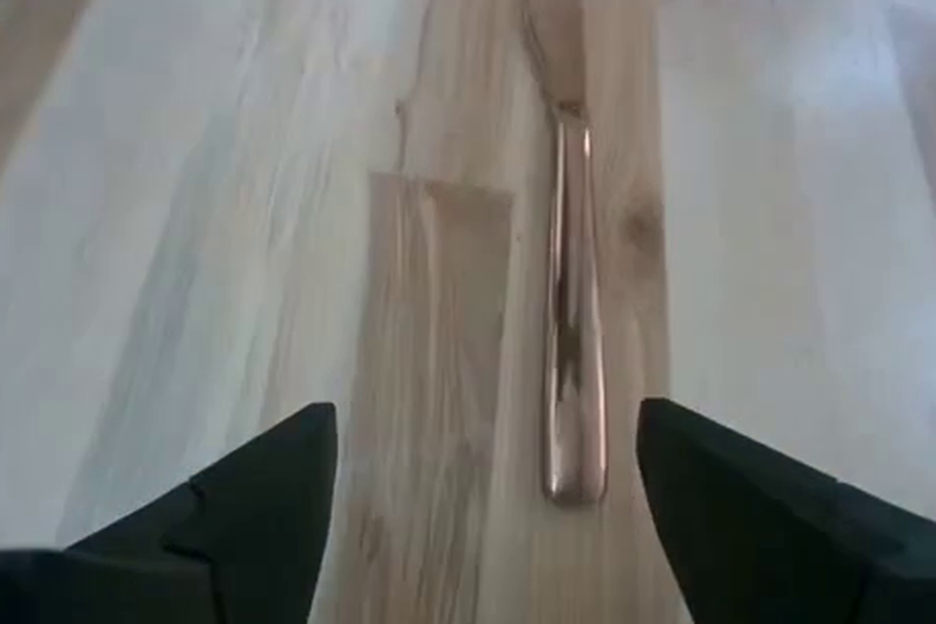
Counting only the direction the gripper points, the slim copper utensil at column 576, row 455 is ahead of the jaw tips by 4.2 cm.
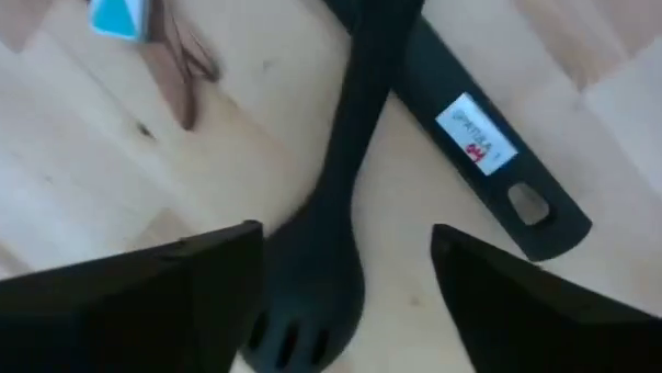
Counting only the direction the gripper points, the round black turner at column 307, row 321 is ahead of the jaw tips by 1.6 cm.
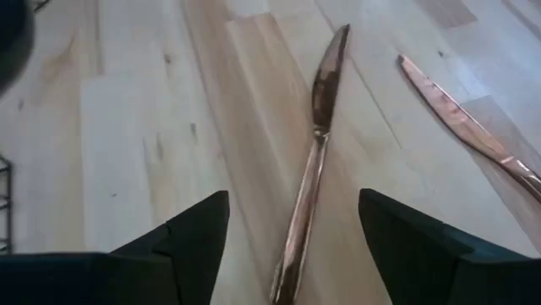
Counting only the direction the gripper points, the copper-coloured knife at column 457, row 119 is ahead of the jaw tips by 10.5 cm.
